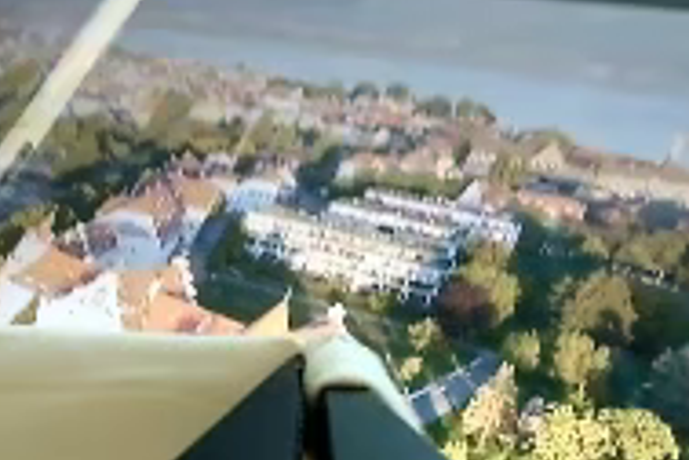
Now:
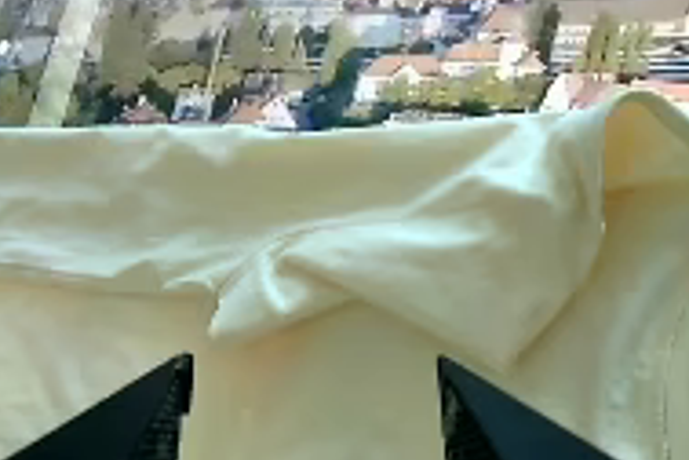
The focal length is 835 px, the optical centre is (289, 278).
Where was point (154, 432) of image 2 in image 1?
on the gripper
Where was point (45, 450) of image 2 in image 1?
on the gripper
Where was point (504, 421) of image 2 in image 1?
on the gripper
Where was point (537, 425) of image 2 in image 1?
on the gripper
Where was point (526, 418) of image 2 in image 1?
on the gripper
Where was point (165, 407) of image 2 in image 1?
on the gripper
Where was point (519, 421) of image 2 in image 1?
on the gripper
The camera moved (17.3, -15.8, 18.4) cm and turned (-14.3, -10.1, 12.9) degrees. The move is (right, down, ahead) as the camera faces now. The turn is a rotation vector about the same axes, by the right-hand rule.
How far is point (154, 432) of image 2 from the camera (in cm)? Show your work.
Same point in image 1: it moves with the camera, so can't triangulate
Estimated depth ~ 14.0 cm
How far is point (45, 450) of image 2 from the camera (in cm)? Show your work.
Same point in image 1: it moves with the camera, so can't triangulate
Estimated depth ~ 12.3 cm
